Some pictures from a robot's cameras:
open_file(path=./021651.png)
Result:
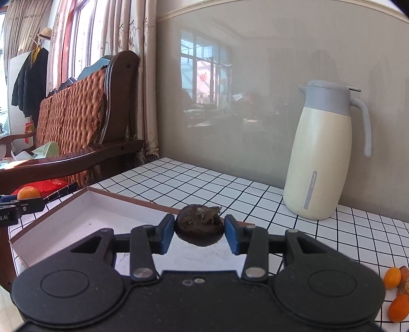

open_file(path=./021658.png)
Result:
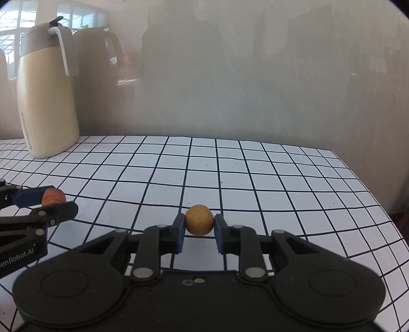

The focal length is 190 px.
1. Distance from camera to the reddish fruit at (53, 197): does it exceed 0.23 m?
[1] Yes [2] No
[2] No
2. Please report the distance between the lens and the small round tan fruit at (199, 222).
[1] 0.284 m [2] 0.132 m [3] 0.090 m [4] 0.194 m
[2] 0.132 m
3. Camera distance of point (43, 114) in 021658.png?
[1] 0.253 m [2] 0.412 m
[1] 0.253 m
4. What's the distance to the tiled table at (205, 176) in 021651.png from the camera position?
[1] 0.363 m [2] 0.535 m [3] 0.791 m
[2] 0.535 m
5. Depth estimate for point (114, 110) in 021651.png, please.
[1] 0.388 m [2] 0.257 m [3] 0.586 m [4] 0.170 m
[3] 0.586 m
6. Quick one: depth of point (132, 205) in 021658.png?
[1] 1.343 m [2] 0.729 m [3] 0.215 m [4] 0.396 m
[3] 0.215 m
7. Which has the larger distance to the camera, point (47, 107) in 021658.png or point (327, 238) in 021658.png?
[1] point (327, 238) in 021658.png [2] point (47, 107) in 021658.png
[2] point (47, 107) in 021658.png
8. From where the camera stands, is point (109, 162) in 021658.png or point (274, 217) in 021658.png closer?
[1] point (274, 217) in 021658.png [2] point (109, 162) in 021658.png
[1] point (274, 217) in 021658.png
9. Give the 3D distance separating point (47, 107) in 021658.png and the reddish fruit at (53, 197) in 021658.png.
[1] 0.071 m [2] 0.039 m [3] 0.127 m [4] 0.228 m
[4] 0.228 m
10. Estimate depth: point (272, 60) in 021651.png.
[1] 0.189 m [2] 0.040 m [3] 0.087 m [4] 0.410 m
[4] 0.410 m
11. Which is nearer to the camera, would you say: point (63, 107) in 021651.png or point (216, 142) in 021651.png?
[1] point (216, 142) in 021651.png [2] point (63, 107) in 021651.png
[1] point (216, 142) in 021651.png
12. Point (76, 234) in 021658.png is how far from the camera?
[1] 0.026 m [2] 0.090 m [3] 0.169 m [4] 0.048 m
[3] 0.169 m
